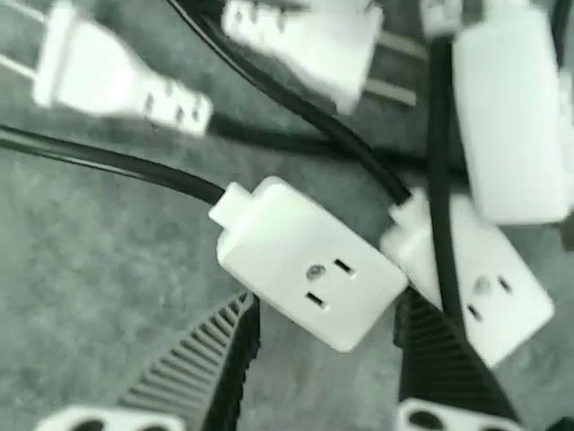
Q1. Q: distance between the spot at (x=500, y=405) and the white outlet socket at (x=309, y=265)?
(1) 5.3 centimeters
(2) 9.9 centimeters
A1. (1)

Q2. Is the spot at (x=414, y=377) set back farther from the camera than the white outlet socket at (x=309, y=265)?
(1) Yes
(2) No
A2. (2)

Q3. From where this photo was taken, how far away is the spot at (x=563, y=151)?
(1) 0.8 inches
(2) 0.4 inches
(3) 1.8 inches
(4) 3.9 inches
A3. (4)

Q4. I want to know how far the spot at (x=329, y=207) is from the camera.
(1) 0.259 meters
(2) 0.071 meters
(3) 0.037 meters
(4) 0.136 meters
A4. (4)

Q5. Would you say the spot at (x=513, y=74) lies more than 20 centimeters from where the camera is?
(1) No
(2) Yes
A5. (1)

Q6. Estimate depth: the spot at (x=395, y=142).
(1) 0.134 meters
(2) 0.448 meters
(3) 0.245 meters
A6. (1)

